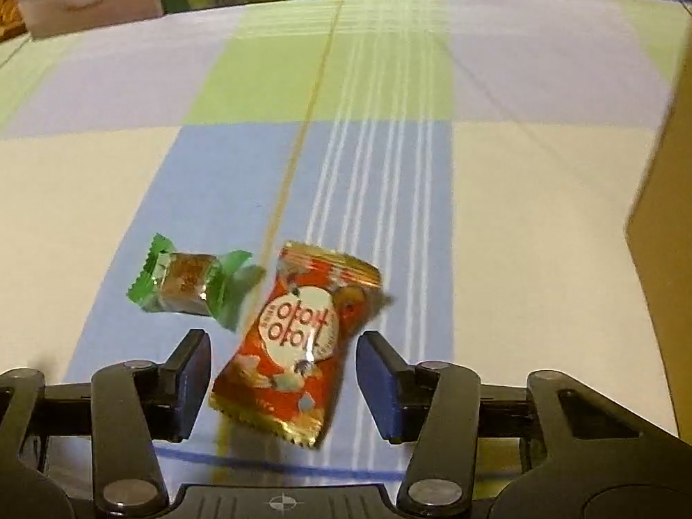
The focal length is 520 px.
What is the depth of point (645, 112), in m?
0.233
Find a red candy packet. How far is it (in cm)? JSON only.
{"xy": [277, 385], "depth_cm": 16.1}
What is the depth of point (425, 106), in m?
0.260
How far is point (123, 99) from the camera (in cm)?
31.0
